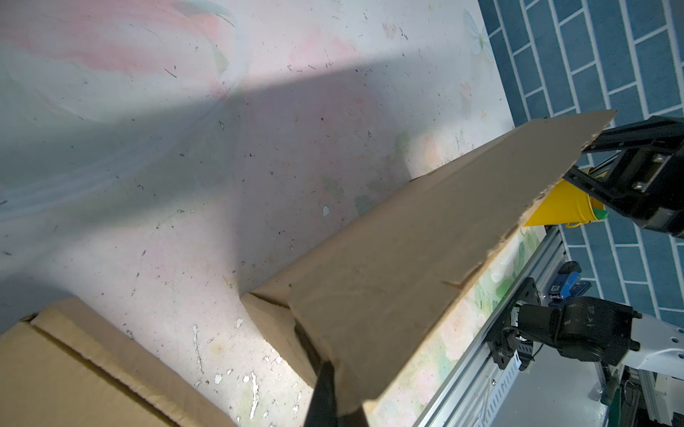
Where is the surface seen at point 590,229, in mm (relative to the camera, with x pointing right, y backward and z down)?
(639, -592, -10)

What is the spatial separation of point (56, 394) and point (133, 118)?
0.192 metres

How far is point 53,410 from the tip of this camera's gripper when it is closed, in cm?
16.9

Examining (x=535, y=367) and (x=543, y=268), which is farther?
(x=543, y=268)

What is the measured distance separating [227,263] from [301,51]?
0.821 ft

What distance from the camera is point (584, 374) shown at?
2.132 ft

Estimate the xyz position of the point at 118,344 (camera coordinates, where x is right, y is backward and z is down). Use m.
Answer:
(-0.151, -0.168, 0.072)

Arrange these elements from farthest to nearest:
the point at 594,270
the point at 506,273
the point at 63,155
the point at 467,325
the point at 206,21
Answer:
the point at 594,270
the point at 506,273
the point at 467,325
the point at 206,21
the point at 63,155

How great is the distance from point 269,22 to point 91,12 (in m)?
0.156

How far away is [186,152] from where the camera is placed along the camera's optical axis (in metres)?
0.223

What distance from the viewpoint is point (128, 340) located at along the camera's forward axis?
18.8cm

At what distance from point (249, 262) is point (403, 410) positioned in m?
0.283

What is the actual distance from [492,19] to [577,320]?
63.1 centimetres

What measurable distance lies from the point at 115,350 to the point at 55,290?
0.237 feet

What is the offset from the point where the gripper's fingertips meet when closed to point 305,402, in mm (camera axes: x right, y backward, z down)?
(-29, -168, 122)

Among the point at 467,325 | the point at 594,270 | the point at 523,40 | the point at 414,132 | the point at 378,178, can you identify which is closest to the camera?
the point at 378,178

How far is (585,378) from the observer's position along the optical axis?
2.149 feet

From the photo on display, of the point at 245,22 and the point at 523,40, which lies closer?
the point at 245,22

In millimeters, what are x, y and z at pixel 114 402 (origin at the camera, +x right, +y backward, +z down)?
(-135, -148, 98)

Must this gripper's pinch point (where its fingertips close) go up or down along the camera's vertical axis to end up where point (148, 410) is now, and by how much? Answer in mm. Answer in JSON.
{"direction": "down", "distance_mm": 56}

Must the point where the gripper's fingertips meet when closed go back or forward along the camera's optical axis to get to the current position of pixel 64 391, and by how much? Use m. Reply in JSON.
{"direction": "forward", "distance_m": 0.043}

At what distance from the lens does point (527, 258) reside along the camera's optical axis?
542 mm

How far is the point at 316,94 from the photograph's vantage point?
297mm

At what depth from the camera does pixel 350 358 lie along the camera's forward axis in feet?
0.290

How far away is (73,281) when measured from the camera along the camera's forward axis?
0.593 feet

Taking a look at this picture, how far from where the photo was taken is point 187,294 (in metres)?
0.216

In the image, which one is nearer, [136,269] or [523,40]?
[136,269]
